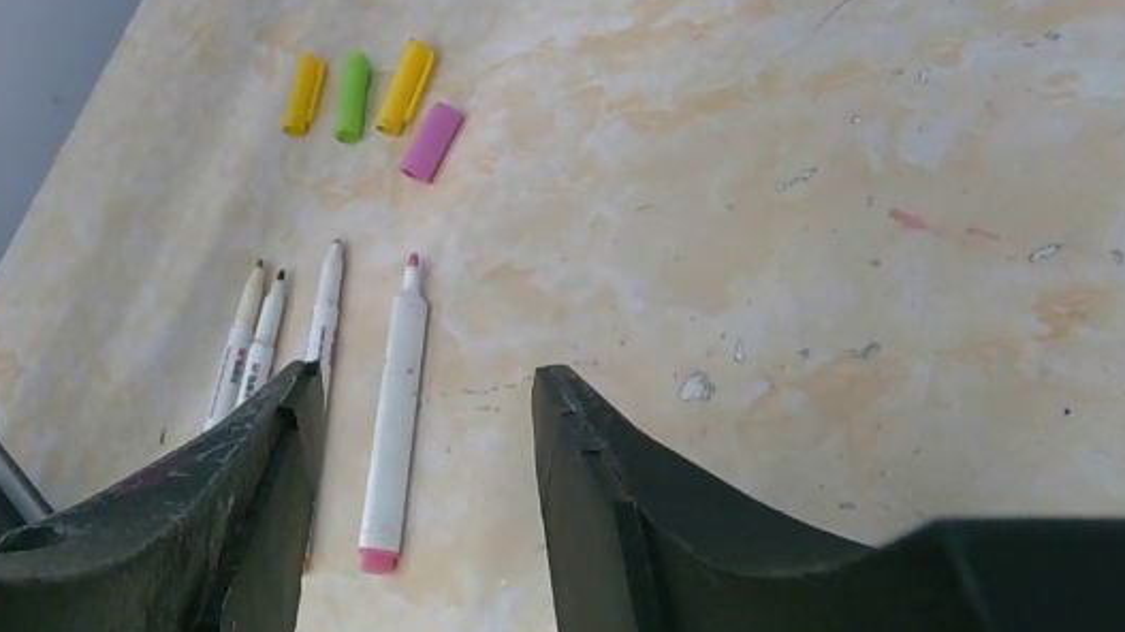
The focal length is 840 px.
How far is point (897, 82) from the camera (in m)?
0.223
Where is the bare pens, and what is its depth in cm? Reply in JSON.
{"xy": [391, 428], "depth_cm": 27.6}
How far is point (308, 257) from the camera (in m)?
0.356
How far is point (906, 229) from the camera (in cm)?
20.7
